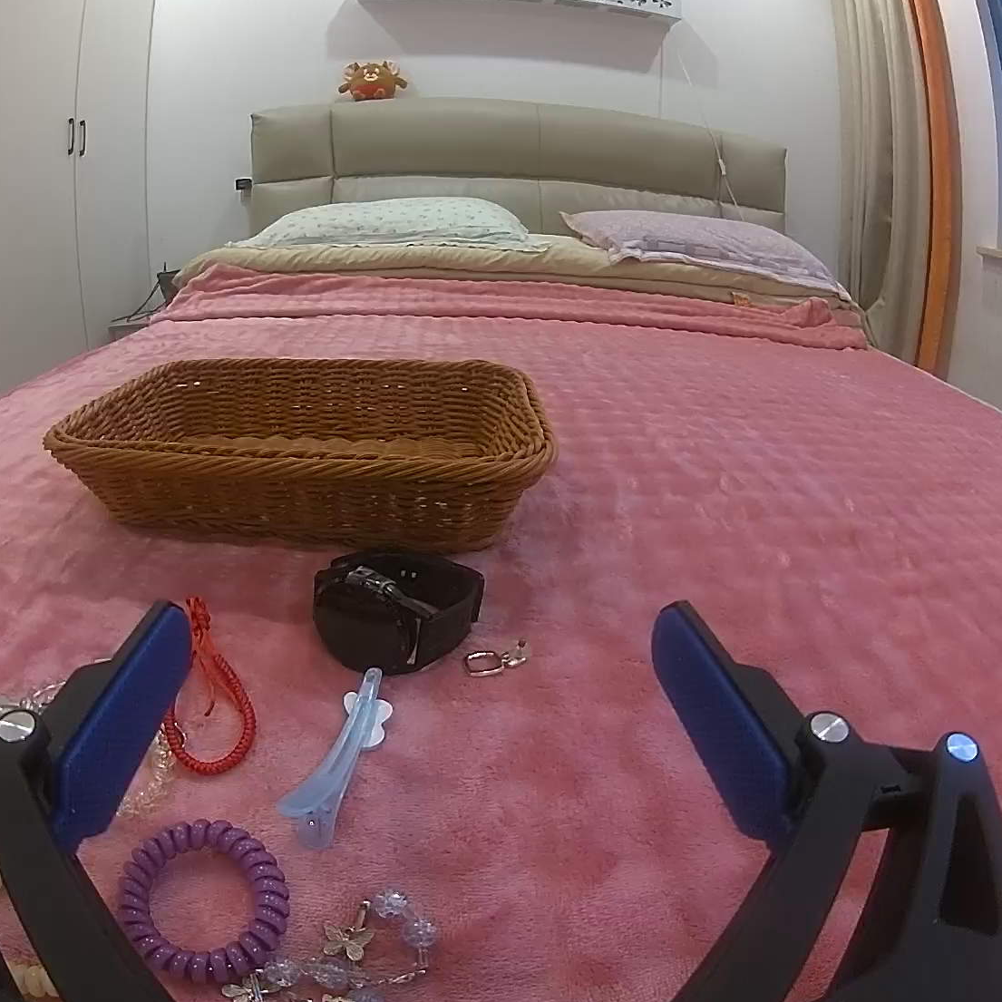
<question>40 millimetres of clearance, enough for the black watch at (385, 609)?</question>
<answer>No</answer>
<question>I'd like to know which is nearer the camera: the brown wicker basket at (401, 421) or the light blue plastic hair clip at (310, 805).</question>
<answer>The light blue plastic hair clip, by the look of it.</answer>
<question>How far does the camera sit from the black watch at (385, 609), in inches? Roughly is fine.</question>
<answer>Approximately 8 inches.</answer>
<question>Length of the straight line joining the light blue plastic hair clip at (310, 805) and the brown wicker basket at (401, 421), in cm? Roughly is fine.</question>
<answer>30 centimetres or so.</answer>
